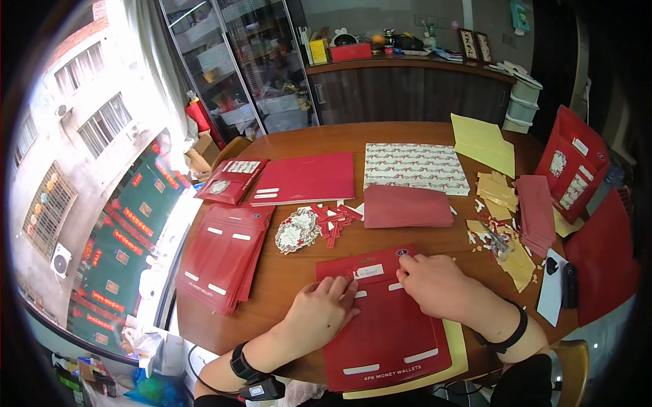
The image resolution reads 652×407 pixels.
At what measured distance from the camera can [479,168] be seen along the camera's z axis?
441 millimetres

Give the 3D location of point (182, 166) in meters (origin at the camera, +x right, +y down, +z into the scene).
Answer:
(-1.143, -0.359, 1.316)

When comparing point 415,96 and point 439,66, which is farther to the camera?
point 415,96

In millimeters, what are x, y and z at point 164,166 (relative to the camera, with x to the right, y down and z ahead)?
(-6283, -1776, 6013)

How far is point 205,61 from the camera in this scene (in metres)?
1.00

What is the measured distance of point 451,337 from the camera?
0.823 ft

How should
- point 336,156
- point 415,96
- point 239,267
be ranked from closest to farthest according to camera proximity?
point 239,267 → point 336,156 → point 415,96

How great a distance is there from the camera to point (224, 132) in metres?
1.69

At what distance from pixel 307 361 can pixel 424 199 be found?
392mm

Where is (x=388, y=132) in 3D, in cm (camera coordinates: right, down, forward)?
(18.9, -25.2, 60.4)

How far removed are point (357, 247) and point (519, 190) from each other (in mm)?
449

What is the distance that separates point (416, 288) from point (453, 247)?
0.563ft

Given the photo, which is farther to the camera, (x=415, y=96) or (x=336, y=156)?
(x=415, y=96)

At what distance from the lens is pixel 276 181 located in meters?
0.54

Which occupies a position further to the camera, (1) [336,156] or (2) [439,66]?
(2) [439,66]

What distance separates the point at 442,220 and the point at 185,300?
59.8cm

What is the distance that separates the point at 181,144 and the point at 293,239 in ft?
4.61

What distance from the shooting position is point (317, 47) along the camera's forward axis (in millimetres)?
928

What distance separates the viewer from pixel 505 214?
0.35 meters

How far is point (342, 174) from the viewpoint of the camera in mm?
520

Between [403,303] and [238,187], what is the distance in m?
0.51

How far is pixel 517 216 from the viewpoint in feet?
1.12

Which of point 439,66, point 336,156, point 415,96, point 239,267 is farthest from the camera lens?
point 415,96
